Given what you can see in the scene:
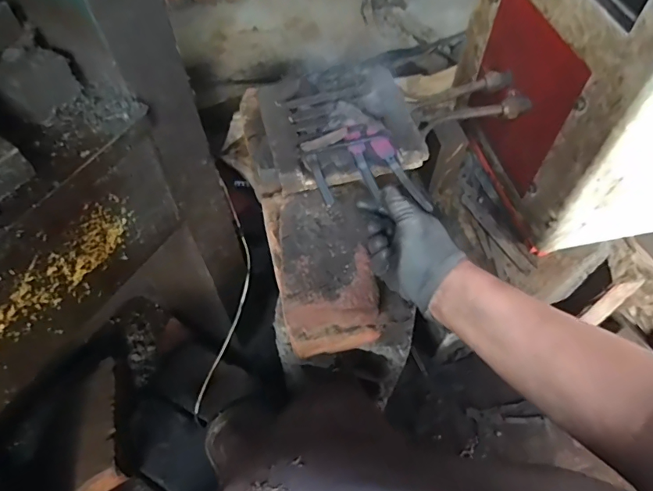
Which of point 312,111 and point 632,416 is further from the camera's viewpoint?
point 312,111

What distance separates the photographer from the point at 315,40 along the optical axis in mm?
1332

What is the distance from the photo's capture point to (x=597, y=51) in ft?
1.444

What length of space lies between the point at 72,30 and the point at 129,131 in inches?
3.69

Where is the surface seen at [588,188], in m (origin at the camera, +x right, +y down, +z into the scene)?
(0.289, -0.063, 0.493)

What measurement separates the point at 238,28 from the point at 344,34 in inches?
12.09

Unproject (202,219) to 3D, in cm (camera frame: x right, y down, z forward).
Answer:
(-16.9, -3.6, 61.0)

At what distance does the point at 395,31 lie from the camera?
1.301m

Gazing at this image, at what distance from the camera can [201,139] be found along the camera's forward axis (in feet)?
1.777

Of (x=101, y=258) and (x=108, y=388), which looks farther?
(x=108, y=388)

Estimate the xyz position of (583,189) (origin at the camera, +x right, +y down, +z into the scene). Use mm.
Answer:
(286, -62, 498)

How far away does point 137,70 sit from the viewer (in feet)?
1.364

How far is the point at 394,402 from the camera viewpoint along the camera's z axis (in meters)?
0.891

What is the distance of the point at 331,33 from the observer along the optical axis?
132.4 cm

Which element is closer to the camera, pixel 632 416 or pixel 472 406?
pixel 632 416

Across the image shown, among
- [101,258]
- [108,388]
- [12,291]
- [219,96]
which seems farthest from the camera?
[219,96]

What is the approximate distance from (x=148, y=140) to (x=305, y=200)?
0.199 metres

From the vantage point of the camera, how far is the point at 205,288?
74.9cm

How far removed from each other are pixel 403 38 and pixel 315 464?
4.045 ft

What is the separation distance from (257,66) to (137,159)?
0.873 metres

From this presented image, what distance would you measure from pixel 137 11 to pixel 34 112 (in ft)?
0.419

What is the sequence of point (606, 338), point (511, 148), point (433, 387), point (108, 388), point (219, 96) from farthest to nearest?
1. point (219, 96)
2. point (433, 387)
3. point (108, 388)
4. point (511, 148)
5. point (606, 338)

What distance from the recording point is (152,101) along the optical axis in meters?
0.443
